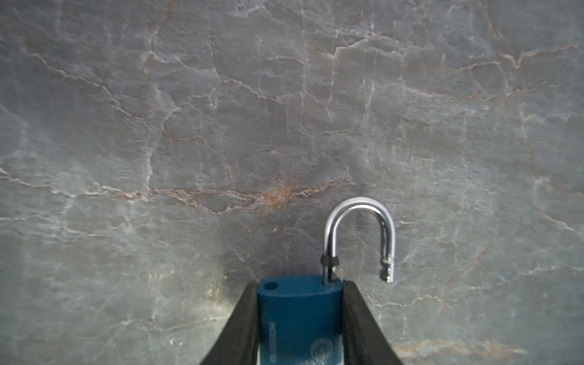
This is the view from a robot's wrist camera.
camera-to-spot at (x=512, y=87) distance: 11.7 centimetres
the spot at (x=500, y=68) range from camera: 11.5 centimetres
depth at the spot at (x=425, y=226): 11.7 centimetres
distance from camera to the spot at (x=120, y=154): 9.6 centimetres
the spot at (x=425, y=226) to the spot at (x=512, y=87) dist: 8.9 centimetres
